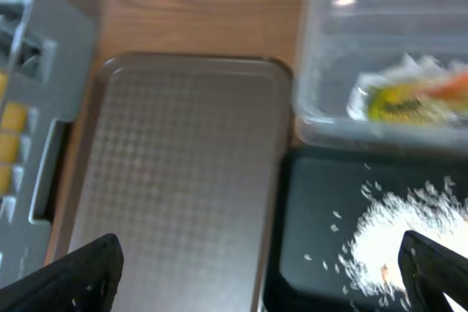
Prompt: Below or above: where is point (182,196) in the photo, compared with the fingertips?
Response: above

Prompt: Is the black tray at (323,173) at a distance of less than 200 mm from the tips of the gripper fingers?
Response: no

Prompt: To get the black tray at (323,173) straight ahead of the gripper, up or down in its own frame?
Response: down

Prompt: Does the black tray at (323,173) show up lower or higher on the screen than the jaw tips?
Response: higher

